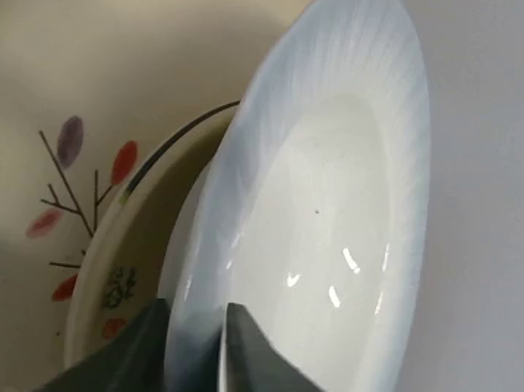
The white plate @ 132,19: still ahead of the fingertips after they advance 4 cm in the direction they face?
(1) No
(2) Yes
2
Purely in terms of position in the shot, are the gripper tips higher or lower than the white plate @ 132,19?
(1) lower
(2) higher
1
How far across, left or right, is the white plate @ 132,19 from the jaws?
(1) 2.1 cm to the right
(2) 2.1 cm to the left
2
